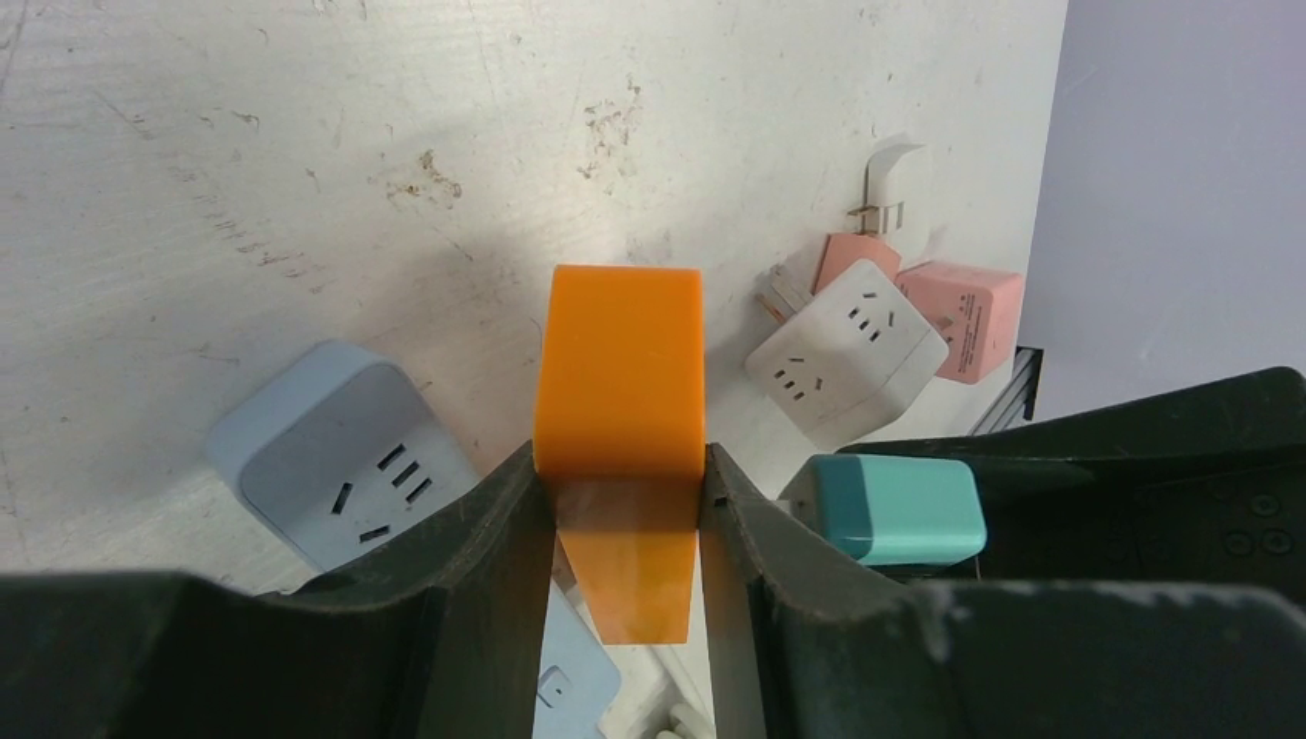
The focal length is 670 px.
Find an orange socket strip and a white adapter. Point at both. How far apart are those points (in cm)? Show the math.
Orange socket strip: at (618, 407), depth: about 11.9 cm
White adapter: at (846, 365), depth: about 26.5 cm
Offset across the image: about 8.5 cm
Depth offset = 26.5 - 11.9 = 14.6 cm
Straight-line distance = sqrt(offset across the image^2 + depth offset^2) = sqrt(8.5^2 + 14.6^2) = 16.9 cm
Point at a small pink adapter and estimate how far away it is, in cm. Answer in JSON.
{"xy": [963, 299], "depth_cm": 38.8}
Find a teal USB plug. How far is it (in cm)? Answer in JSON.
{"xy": [890, 507], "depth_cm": 17.0}
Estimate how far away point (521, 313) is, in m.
0.211
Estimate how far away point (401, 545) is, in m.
0.087
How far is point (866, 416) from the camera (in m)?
0.266
